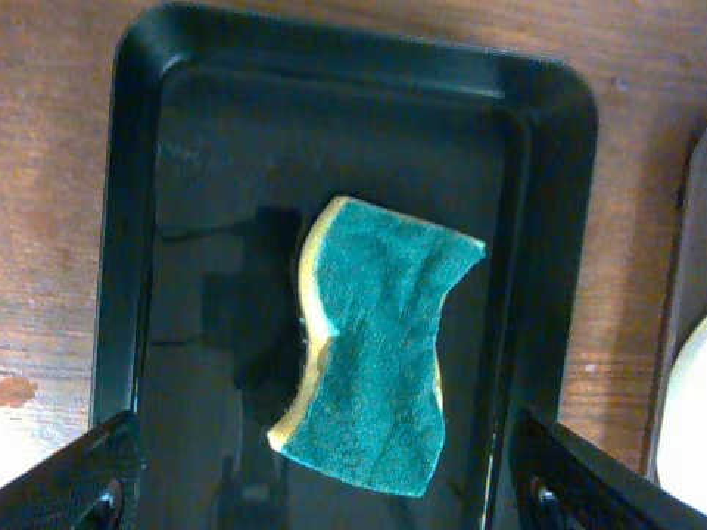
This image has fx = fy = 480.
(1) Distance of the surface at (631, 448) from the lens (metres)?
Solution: 0.259
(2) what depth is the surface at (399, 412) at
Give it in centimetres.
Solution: 20.4
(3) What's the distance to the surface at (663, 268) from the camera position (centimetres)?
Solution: 25.5
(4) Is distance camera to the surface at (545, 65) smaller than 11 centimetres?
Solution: Nope.
